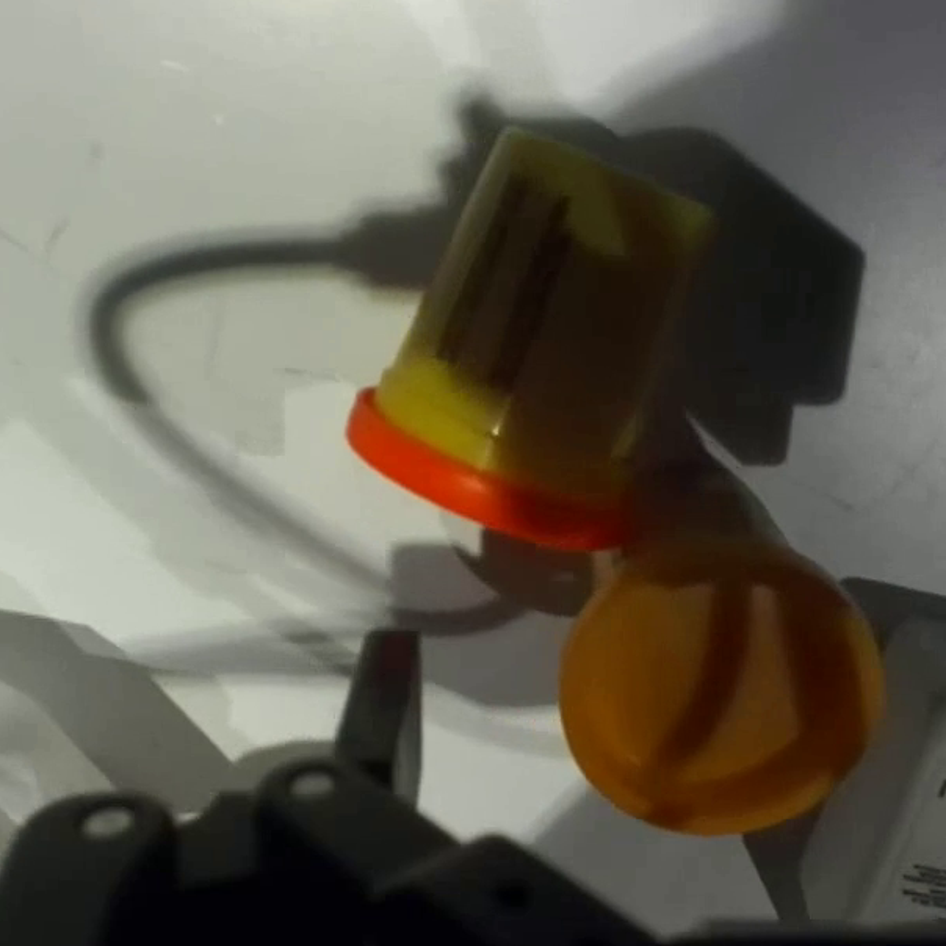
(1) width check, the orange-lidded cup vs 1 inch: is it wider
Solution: Yes.
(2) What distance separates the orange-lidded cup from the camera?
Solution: 7.4 inches.
